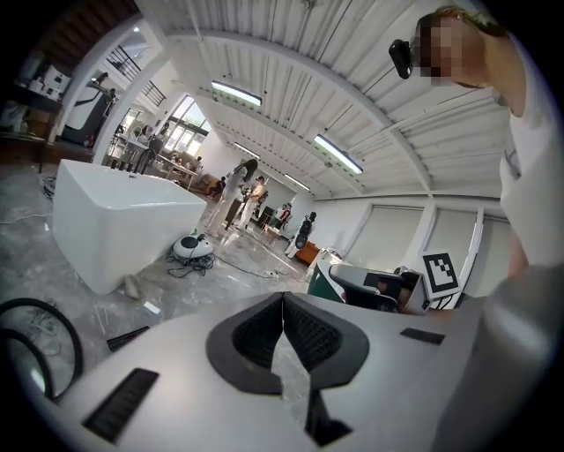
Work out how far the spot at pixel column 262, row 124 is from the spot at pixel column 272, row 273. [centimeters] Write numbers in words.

Three hundred thirty-three centimetres

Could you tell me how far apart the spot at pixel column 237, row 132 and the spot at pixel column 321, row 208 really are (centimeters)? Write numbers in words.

Four hundred fifty-four centimetres

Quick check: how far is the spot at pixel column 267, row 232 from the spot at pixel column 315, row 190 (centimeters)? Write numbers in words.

Two hundred eighty-one centimetres

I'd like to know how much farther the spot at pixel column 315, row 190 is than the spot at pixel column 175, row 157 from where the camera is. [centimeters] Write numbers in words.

Two hundred sixteen centimetres

